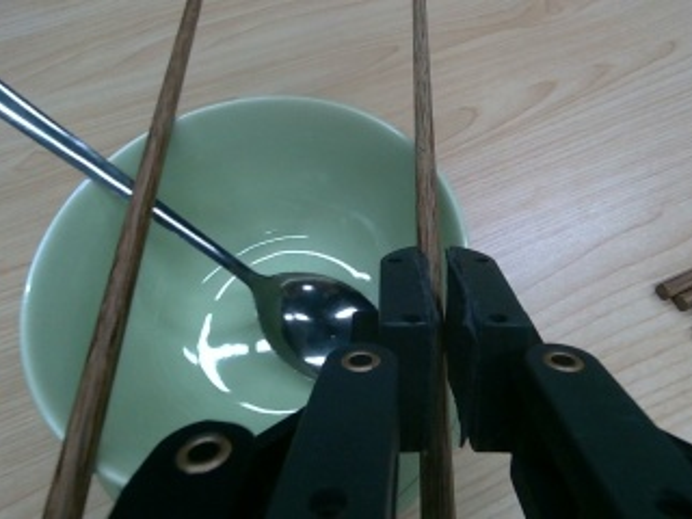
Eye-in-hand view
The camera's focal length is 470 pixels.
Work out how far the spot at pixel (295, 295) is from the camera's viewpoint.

About 6.4 in from the camera.

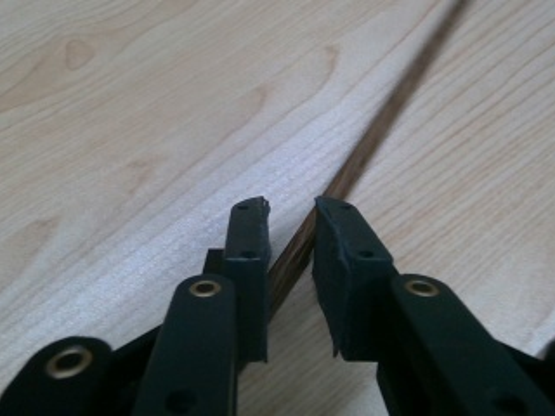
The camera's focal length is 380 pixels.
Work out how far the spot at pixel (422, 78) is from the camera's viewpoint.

About 5.5 in from the camera.

